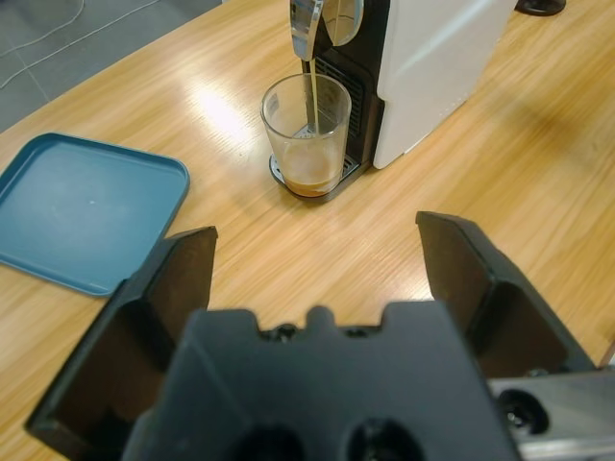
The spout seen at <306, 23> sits 7 in from the camera.
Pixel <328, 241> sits 12 in from the camera.
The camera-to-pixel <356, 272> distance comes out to 11 in.
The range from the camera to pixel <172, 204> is 13 in.
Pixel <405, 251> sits 11 in from the camera.
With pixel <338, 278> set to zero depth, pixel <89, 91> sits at 5 in.
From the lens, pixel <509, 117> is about 14 in away.
